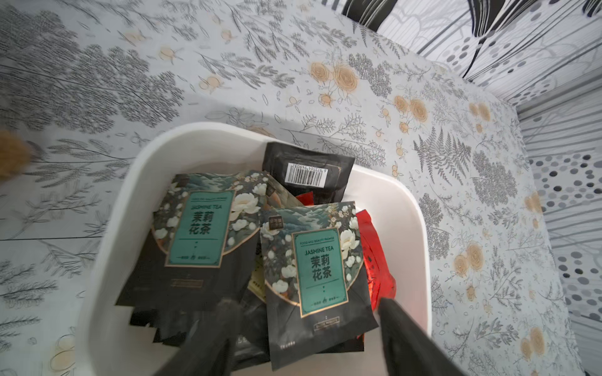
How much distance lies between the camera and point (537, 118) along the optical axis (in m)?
0.53

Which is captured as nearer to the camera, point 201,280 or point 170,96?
point 201,280

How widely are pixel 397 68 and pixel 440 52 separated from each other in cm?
12.2

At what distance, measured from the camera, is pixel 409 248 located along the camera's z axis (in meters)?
0.21

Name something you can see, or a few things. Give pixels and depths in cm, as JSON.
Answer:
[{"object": "barcode", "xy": [306, 172], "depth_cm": 17.2}]

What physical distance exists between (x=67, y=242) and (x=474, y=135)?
0.59m

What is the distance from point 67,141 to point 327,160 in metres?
0.20

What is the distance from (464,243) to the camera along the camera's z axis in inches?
13.25

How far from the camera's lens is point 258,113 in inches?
9.02

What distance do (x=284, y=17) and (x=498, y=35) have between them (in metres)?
0.38

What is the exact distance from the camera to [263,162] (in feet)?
0.53

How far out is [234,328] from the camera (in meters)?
0.09

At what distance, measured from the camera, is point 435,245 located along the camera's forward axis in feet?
1.01

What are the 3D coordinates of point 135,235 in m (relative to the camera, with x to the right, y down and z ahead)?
(-0.104, 0.027, 0.131)

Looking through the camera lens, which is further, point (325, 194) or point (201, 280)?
point (325, 194)

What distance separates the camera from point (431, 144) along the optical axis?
1.155 ft

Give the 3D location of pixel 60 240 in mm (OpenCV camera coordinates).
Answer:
(-170, 33, 147)

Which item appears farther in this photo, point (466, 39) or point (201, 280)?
point (466, 39)
